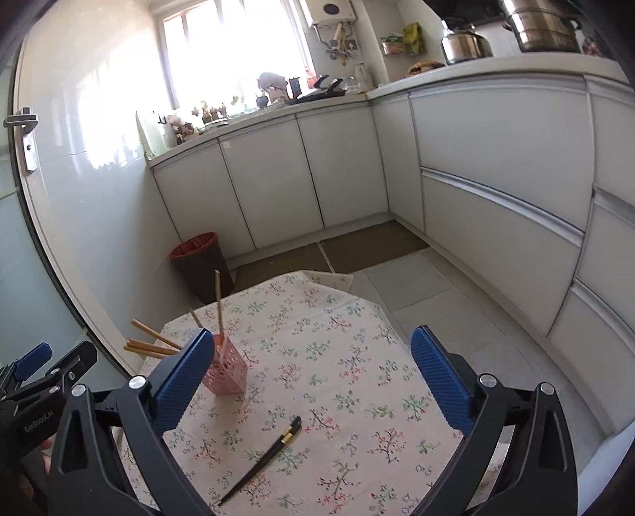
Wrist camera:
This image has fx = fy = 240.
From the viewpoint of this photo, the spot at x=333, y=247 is 1.33 meters away.
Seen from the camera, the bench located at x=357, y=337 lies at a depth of 0.45 meters.
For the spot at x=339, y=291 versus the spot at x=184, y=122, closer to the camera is the spot at x=339, y=291.
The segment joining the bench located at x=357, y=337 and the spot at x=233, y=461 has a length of 0.32 meters.
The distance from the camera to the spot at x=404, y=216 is 1.21 meters.
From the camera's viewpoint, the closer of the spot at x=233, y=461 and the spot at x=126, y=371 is the spot at x=233, y=461.
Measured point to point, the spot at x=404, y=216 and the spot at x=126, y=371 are 1.33 meters apart.
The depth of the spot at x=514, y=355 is 0.51 meters.
